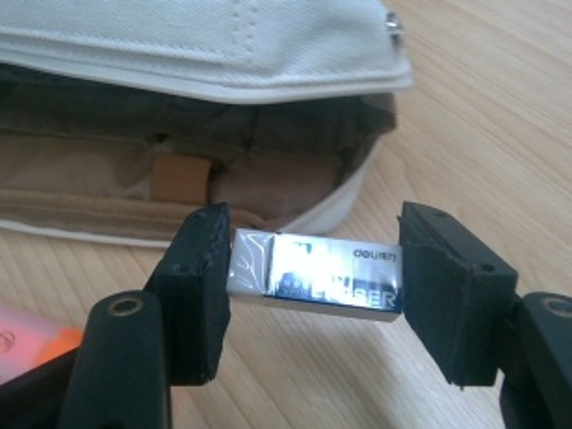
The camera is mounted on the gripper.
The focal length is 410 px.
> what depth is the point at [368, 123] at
Around 6.4 inches.
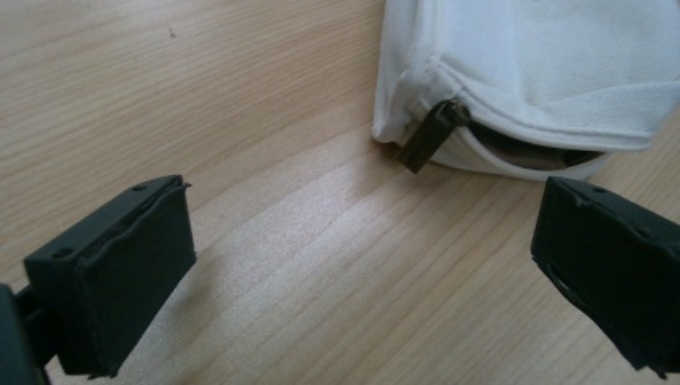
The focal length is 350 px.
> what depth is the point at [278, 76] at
Around 5.9 inches.
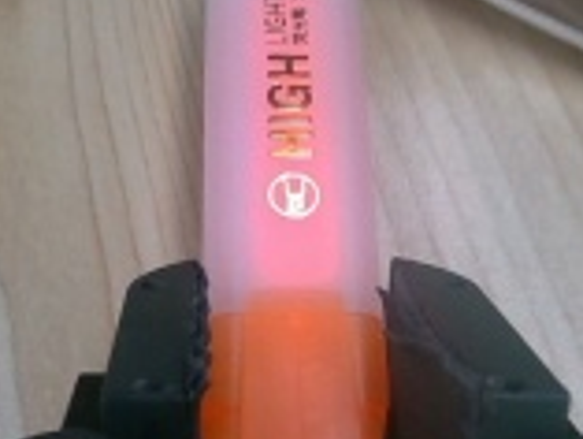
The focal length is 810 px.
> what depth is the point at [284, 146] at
Around 4.0 inches.
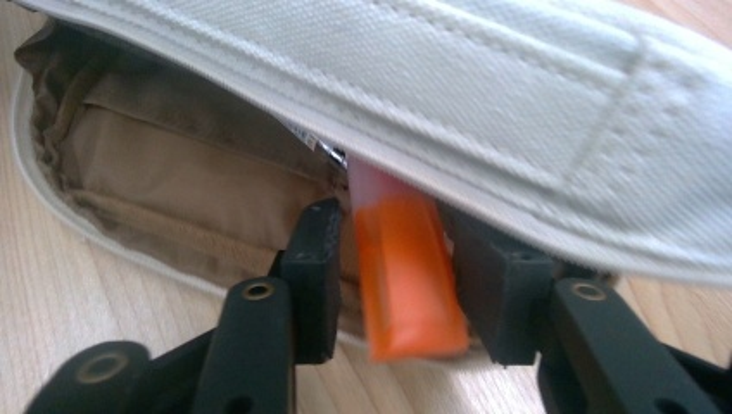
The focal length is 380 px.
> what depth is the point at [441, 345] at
Around 3.0 inches.
